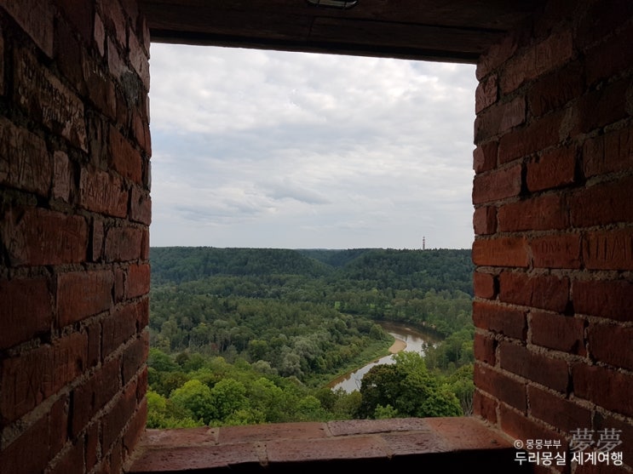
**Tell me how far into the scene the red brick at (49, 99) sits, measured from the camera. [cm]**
92.8

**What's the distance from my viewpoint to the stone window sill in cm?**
141.8

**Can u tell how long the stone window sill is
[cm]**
85.8

